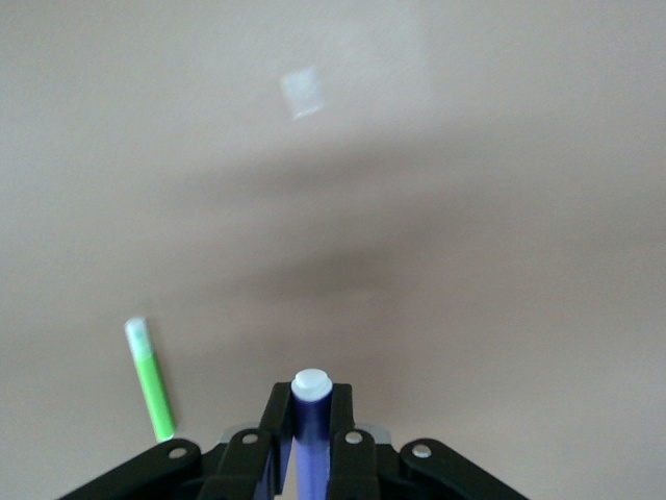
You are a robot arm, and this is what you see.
[request] I need the width of the small pale scrap located at column 302, row 88. Use a full sentence.
[reply] Width-wise, the small pale scrap located at column 302, row 88 comes in at 1.0 inches.
[request] Which would the camera see as farther away: the green pen or the small pale scrap located at column 302, row 88? Use a full sentence.
[reply] Between the small pale scrap located at column 302, row 88 and the green pen, the one that lies farther from the camera is the green pen.
